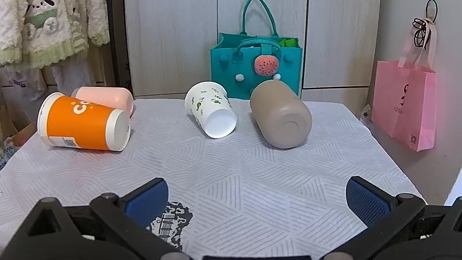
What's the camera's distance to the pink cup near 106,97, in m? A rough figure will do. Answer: 0.43 m
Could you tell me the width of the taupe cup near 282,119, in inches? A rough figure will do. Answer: 3 in
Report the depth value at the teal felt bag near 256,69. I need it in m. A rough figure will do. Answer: 0.85 m
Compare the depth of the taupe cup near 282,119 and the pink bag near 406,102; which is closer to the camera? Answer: the taupe cup
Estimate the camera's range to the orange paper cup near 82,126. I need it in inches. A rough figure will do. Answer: 13 in
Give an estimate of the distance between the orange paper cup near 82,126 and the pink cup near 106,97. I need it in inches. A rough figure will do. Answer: 4 in
